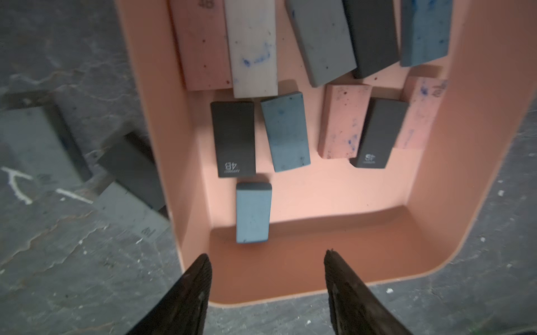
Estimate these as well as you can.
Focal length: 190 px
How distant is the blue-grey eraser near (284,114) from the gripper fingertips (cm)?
7.7
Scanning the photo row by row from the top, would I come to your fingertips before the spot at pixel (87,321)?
yes
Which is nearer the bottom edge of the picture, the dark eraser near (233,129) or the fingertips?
the fingertips
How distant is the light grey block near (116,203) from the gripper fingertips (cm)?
10.2
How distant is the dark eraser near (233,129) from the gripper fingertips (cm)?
7.2
